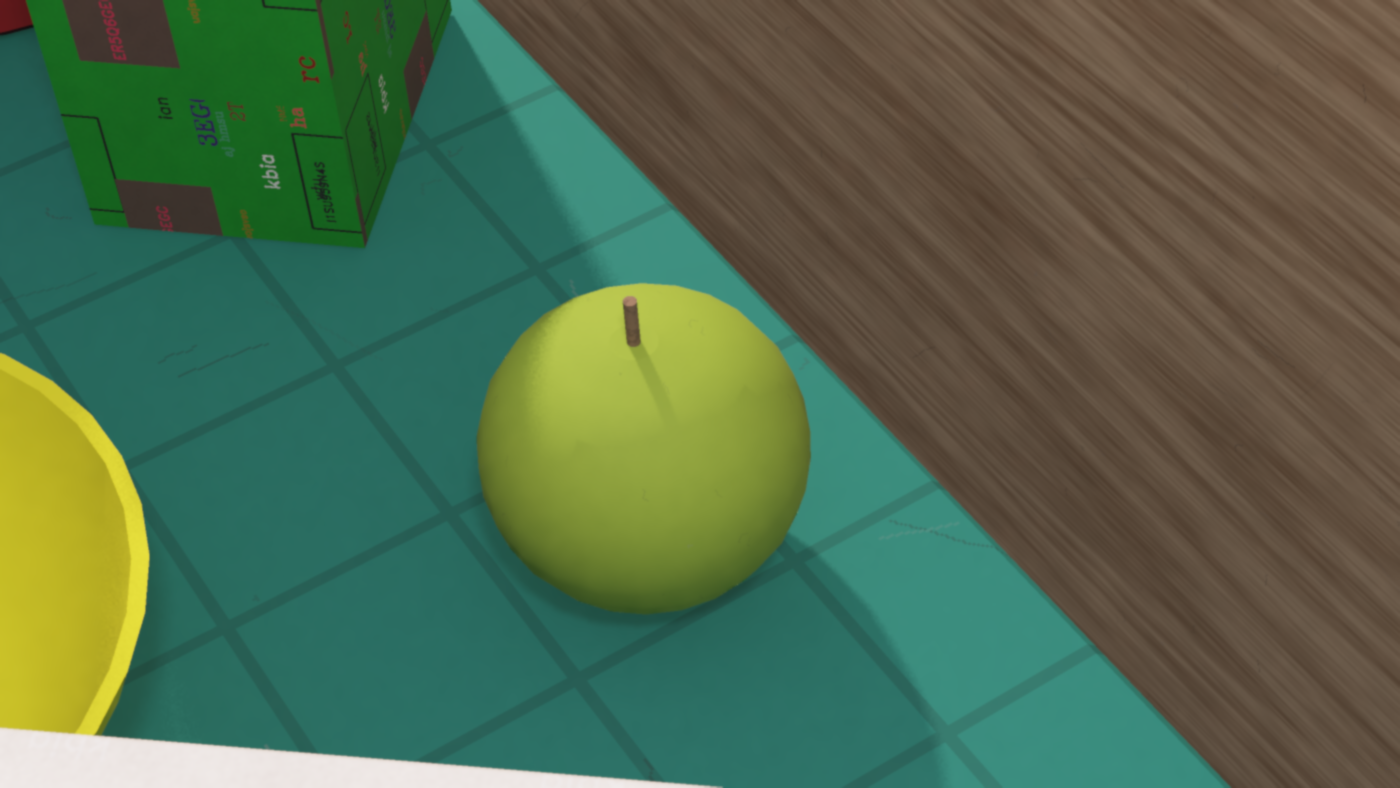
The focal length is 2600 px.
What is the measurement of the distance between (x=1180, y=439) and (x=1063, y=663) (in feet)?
1.499

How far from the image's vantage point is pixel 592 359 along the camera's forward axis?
44.9 cm

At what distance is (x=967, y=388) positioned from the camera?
104.2 cm

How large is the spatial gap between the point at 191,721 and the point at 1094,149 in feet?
1.595

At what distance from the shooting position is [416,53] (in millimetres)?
574

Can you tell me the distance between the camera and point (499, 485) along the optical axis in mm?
456

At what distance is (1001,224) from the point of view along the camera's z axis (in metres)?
0.956

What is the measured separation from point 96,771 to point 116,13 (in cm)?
28.5

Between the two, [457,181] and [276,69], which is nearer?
[276,69]

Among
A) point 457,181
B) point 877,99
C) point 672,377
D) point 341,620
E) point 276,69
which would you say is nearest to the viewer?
point 672,377

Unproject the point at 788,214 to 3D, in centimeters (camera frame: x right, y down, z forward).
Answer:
(3.8, -7.7, 112.0)

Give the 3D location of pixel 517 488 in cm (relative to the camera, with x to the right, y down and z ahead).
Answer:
(-3.2, 1.6, 45.1)

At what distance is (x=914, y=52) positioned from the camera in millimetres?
956

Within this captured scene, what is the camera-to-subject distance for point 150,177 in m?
0.544

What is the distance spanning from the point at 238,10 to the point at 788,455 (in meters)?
0.144

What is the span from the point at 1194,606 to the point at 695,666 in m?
0.520

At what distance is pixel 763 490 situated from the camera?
451mm

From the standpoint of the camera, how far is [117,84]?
52.5 cm

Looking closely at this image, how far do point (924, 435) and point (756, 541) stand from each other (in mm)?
649

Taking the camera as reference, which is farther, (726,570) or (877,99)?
(877,99)

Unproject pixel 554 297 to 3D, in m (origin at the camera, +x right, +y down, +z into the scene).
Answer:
(-0.030, -0.020, 0.537)

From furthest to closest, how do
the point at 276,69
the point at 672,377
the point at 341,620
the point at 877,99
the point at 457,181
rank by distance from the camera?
the point at 877,99 > the point at 457,181 > the point at 276,69 > the point at 341,620 > the point at 672,377
